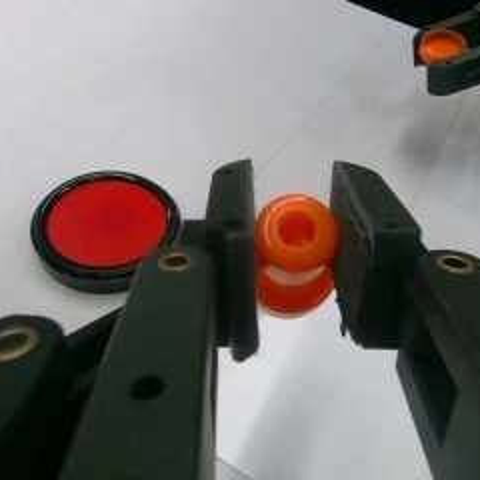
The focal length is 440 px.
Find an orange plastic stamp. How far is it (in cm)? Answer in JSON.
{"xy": [295, 223], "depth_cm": 10.4}
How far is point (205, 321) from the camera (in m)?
0.062
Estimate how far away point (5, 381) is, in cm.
5.2
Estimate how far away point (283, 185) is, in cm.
26.4
